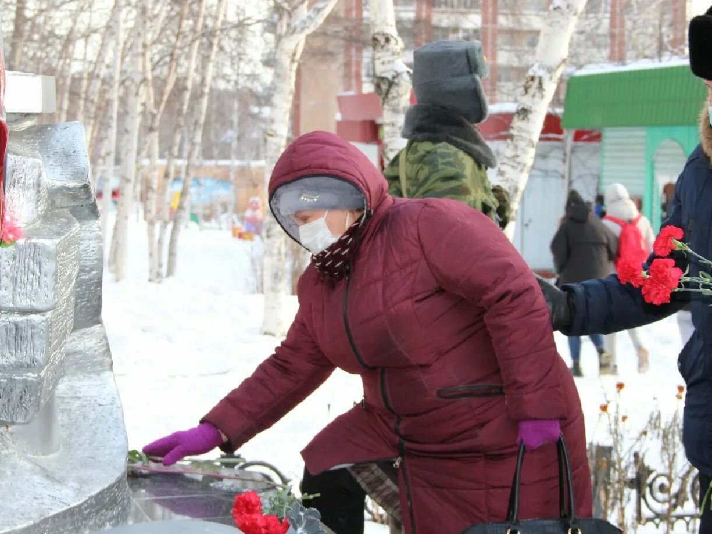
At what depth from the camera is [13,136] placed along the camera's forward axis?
2.84 meters

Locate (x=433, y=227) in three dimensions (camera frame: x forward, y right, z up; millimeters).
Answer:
(2757, 201, 102)

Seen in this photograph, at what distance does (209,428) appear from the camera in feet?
9.82

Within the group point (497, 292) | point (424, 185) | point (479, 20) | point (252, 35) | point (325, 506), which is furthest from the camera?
point (479, 20)

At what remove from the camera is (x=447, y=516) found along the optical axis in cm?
281

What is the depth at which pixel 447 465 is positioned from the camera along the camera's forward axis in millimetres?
2817

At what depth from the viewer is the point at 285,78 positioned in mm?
10859

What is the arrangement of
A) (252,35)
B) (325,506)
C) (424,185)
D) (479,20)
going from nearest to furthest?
(325,506)
(424,185)
(252,35)
(479,20)

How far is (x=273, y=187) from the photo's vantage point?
280cm

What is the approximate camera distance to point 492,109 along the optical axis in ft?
59.1

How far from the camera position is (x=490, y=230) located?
2771mm

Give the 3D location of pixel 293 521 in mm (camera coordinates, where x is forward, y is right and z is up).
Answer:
(2772, -161, -654)

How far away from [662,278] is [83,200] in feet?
4.99

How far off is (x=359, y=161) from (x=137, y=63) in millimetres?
12218

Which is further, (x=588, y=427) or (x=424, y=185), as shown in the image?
(x=588, y=427)

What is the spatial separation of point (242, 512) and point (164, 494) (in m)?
0.57

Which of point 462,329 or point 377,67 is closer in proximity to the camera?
point 462,329

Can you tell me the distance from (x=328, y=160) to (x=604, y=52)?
30.1 meters

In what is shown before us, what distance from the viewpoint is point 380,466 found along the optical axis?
120 inches

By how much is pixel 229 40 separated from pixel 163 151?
42.1 meters

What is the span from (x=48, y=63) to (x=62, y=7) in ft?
12.7

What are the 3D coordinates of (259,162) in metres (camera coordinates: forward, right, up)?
(46.57, -4.14, 4.50)

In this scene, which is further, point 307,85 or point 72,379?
point 307,85
